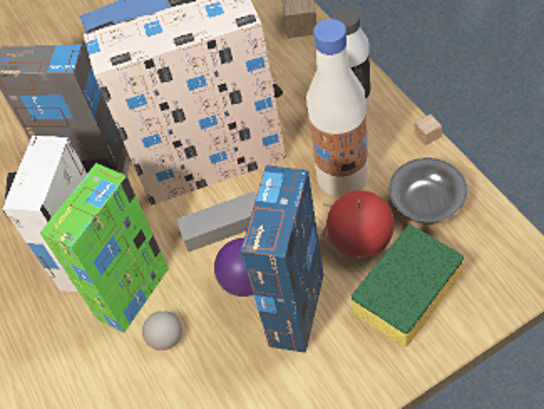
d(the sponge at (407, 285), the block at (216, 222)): 0.222 m
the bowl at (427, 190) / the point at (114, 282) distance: 0.355 m
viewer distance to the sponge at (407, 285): 0.826 m
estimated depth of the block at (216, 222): 0.912 m
